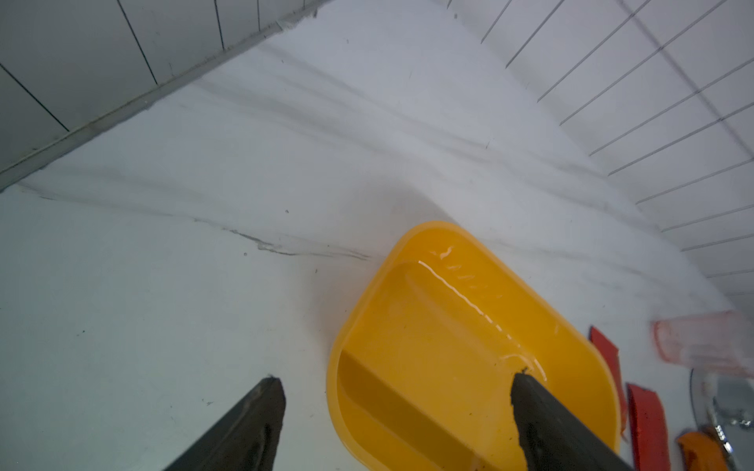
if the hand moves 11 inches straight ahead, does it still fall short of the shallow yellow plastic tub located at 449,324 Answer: No.
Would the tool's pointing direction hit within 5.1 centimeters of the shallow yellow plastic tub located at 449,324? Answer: No.
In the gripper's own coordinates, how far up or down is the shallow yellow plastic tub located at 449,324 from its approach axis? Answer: Down by 3.9 inches.
